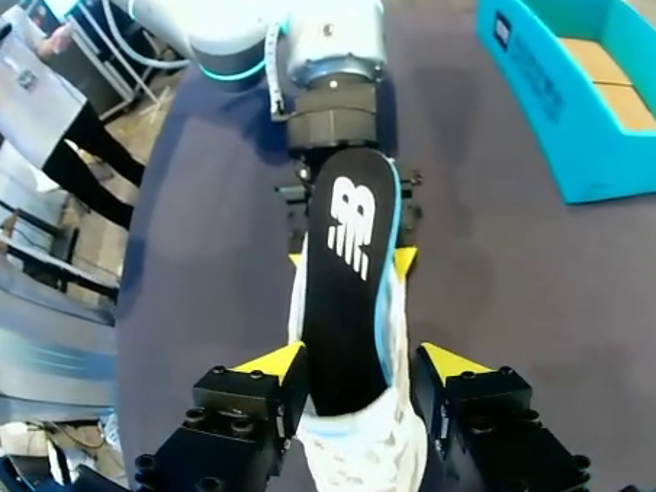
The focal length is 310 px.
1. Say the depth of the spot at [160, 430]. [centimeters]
31.7 centimeters.
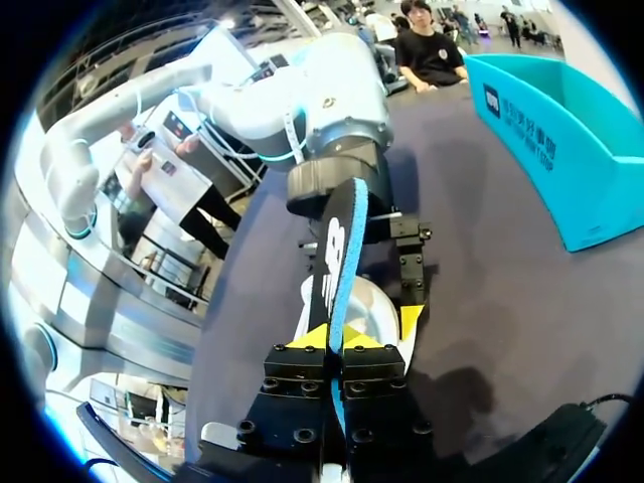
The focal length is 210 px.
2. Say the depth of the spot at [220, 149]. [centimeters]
220.0 centimeters.
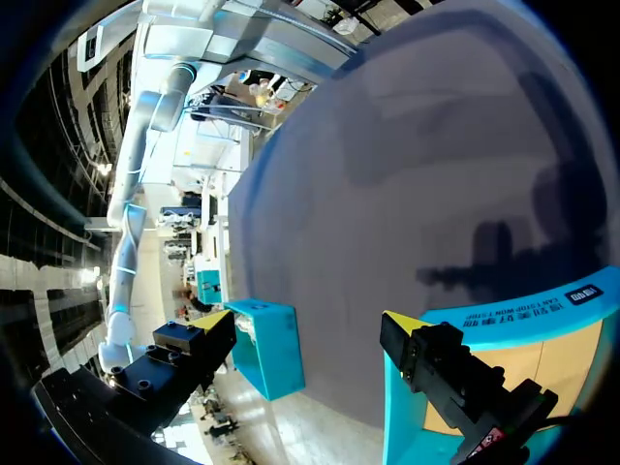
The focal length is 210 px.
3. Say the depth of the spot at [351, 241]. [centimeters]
43.1 centimeters.
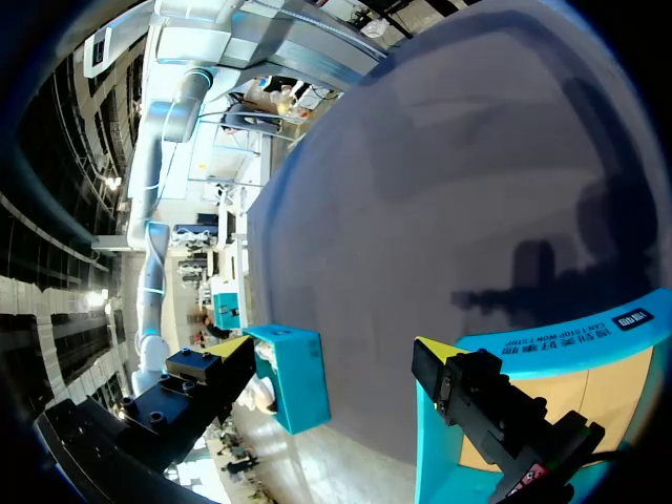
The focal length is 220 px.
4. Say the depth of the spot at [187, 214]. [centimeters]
419.3 centimeters.
